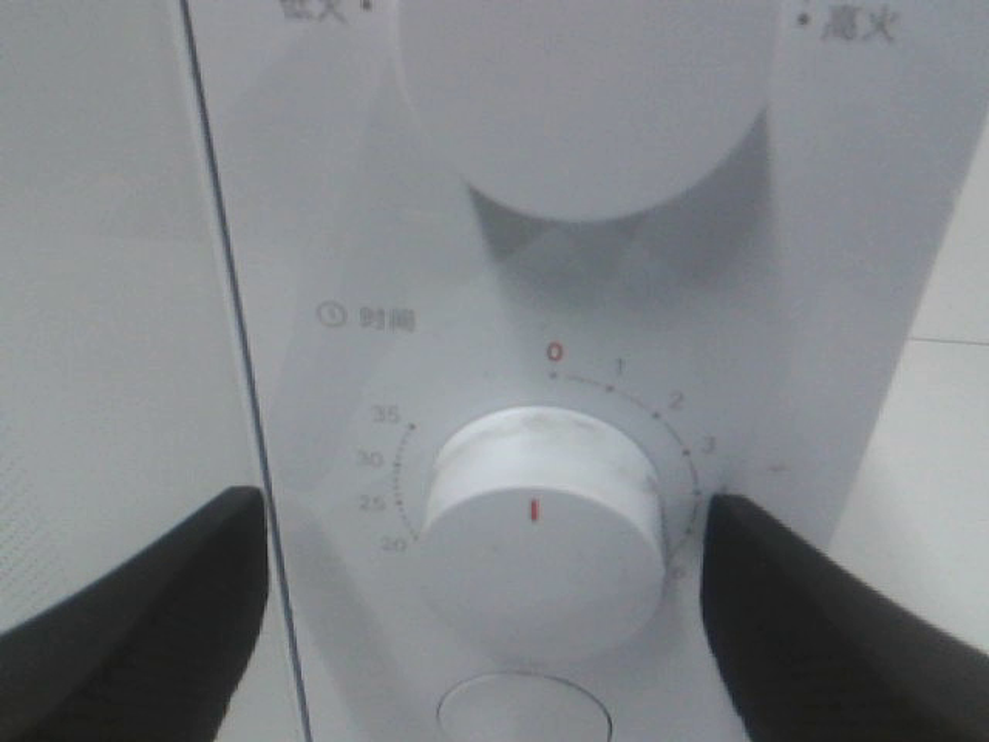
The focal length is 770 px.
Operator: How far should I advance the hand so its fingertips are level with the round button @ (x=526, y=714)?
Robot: 0.6 inches
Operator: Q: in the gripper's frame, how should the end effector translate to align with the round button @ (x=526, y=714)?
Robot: Right 0.2 inches, then down 2.0 inches
